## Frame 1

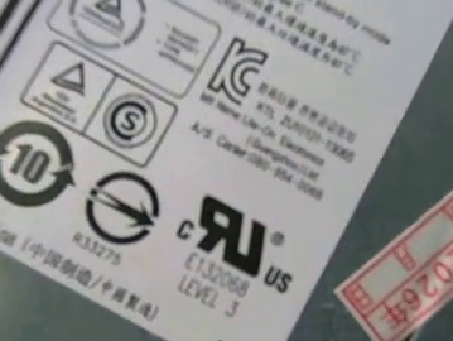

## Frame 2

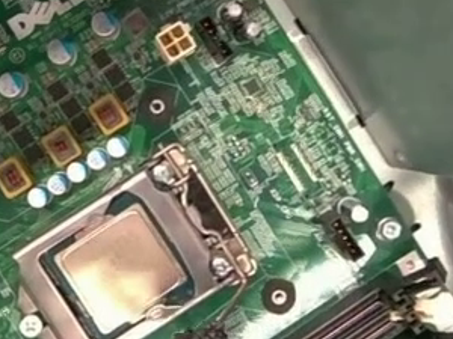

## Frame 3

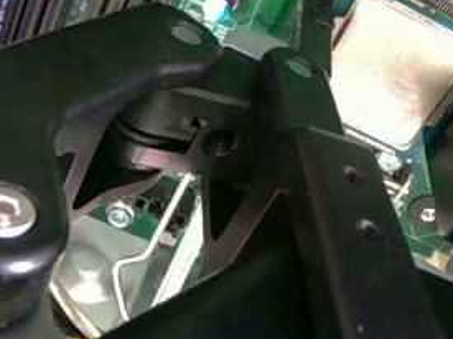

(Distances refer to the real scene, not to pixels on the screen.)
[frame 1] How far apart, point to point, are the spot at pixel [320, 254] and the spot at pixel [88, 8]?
approximately 2.8 cm
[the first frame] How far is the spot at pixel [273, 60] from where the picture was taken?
approximately 4.3 cm
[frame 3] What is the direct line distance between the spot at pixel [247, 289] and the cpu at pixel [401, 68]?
approximately 8.5 cm
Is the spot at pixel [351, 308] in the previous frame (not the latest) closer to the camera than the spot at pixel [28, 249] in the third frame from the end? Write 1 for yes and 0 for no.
0
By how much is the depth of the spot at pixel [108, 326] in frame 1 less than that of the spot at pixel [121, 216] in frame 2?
15.3 cm
